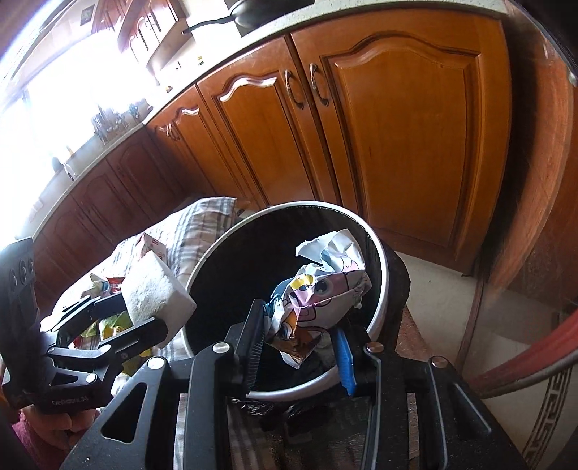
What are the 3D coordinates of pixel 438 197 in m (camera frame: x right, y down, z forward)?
(0.348, -0.121, 0.445)

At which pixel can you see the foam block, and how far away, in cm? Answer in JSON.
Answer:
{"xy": [155, 286], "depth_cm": 14.1}

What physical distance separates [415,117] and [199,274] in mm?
468

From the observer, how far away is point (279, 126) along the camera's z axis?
0.579m

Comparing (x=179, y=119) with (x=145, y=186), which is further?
(x=145, y=186)

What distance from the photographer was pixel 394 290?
0.164m

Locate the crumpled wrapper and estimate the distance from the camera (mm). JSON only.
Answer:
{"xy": [322, 293], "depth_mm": 95}

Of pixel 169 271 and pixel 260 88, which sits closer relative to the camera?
pixel 169 271

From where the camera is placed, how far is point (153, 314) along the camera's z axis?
0.128 meters

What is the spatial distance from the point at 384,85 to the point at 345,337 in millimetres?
459

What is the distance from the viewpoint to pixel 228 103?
0.605 m

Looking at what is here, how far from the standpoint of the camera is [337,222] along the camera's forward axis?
23.0 centimetres

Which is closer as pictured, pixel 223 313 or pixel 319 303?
pixel 319 303

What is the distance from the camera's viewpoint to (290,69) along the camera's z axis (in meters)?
0.401

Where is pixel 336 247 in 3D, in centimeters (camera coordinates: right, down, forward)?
(2.1, 0.0, 10.6)

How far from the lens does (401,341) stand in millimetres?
376

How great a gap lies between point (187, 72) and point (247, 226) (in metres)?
1.809

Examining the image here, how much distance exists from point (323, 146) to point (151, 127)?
4.071ft

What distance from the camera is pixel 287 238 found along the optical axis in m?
0.274
